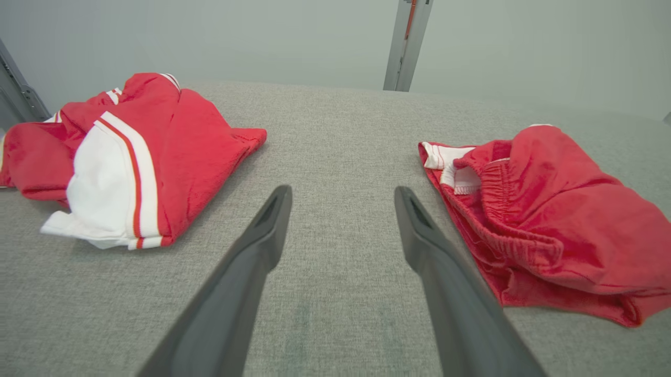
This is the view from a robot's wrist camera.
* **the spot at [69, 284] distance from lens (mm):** 144
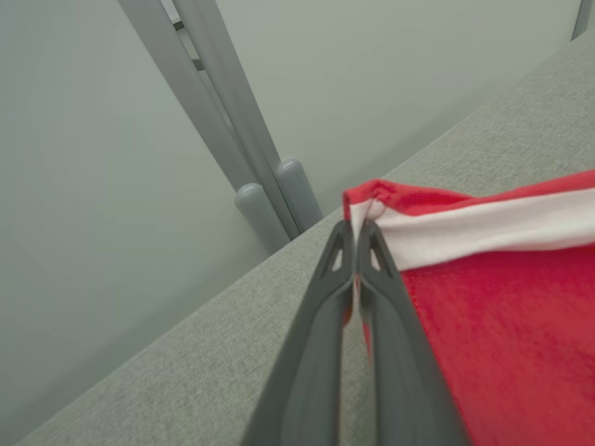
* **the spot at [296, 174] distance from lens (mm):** 441
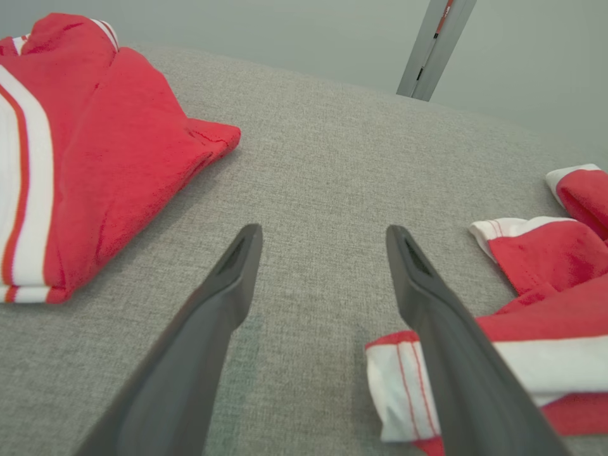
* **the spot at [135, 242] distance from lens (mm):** 149
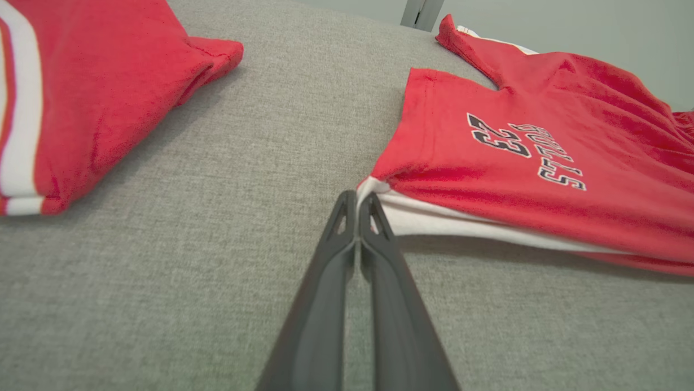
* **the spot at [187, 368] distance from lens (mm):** 88
